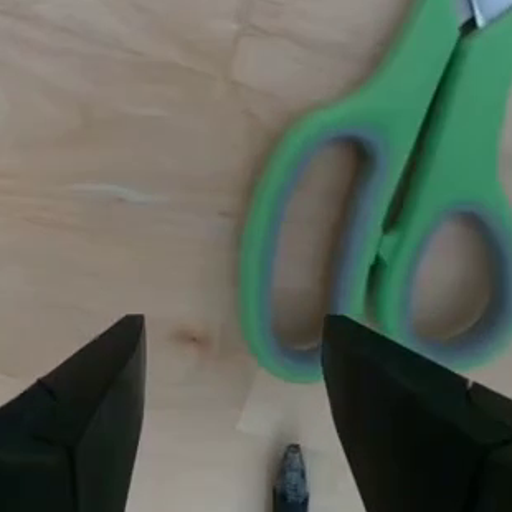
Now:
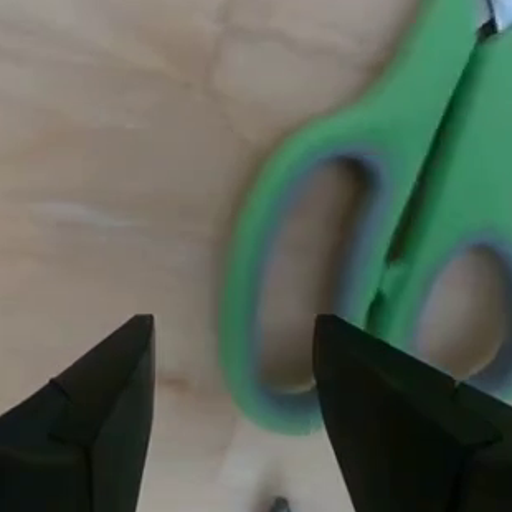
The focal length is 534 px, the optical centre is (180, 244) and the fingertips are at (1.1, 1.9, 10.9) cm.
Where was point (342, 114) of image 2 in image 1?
[341, 104]
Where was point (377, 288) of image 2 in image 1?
[375, 252]
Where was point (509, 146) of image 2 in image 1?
[489, 128]
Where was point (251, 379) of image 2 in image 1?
[266, 334]
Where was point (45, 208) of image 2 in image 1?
[83, 188]
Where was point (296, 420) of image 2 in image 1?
[306, 372]
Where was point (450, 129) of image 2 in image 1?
[437, 114]
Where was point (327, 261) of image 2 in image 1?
[331, 231]
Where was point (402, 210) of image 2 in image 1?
[397, 183]
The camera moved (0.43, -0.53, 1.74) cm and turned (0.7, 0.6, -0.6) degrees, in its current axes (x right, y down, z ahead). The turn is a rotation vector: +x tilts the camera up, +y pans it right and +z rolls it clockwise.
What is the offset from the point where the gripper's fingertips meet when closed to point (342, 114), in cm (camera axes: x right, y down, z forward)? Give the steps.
In image 1: (341, 104)
Lens distortion: small
Corrected for the turn = (341, 104) rotated by (-0.7, -0.6, 0.6) degrees = (336, 113)
Shift in x = 336 - 342 = -6 px, too small to triangulate
Depth by eye ≈ 10.7 cm
Right of the camera = (x - centre x) * depth / focal length = (342 - 180) * 10.7 / 534 = 3.2 cm
Down from the camera = (y - centre y) * depth / focal length = (114 - 244) * 10.7 / 534 = -2.6 cm
Offset = (right, down, depth) - fingertips = (3.2, -2.6, 10.7) - (1.1, 1.9, 10.9) = (2.1, -4.5, -0.2) cm
Would closing now pinch that exact spot? no
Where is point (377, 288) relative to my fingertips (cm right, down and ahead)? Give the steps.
In image 1: (375, 252)
Lens distortion: small
Corrected for the turn = (375, 252) rotated by (-0.7, -0.6, 0.6) degrees = (369, 260)
Shift in y = 260 - 288 = -28 px
Pixels from centre = 260 - 244 = 16 px
Depth = (focal length * move down - pixels from centre * move ahead) / shift = (534 * (-0.53) - 16 * 1.74) / (-28) = (-283.02 - 27.84) / (-28) = -310.86 / (-28) = 11.1 cm
Right of the camera = (x - centre x) * depth / focal length = (377 - 180) * 11.1 / 534 = 4.1 cm
Down from the camera = (y - centre y) * depth / focal length = (288 - 244) * 11.1 / 534 = 0.9 cm
Offset = (right, down, depth) - fingertips = (4.1, 0.9, 11.1) - (1.1, 1.9, 10.9) = (3.0, -1.0, 0.2) cm
Would closing now pinch that exact spot? maybe
